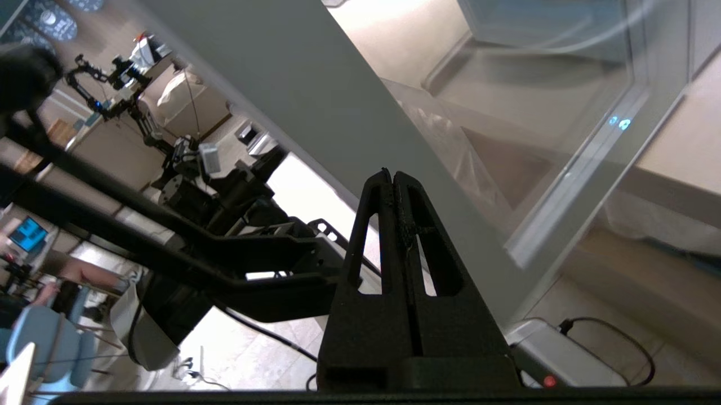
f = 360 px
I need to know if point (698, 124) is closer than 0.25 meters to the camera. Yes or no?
no
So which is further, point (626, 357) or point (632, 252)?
It would be point (626, 357).
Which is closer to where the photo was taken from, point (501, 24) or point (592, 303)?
That would be point (501, 24).
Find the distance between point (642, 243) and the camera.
Estimated at 0.821 meters.
